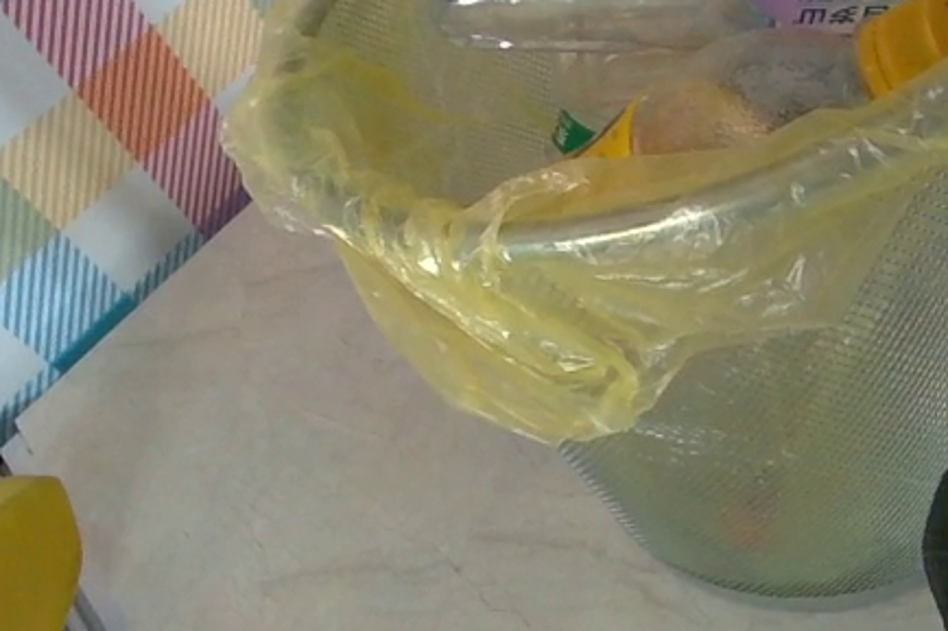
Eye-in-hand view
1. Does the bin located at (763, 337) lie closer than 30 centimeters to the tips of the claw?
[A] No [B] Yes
B
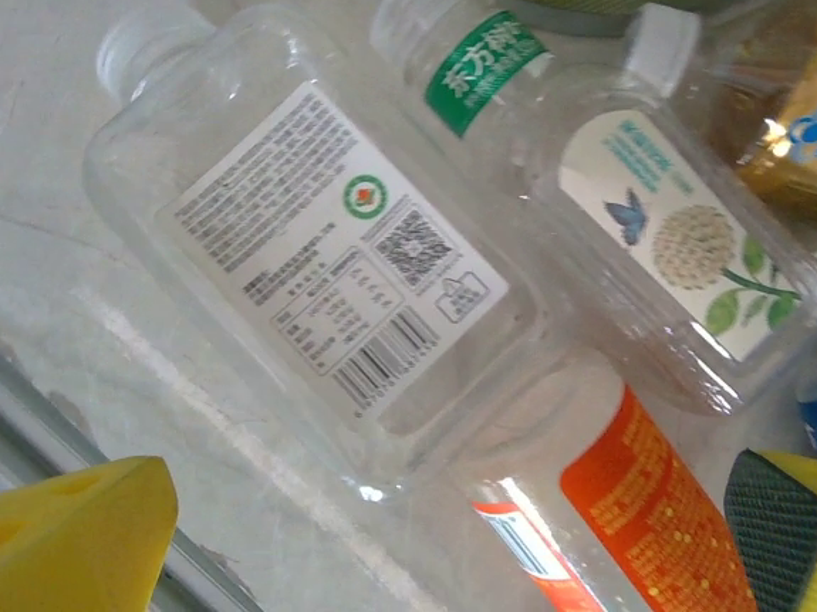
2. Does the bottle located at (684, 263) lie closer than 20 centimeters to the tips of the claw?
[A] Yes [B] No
A
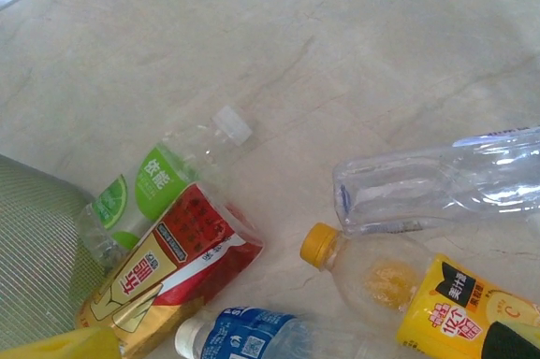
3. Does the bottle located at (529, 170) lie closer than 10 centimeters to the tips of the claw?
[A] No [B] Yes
A
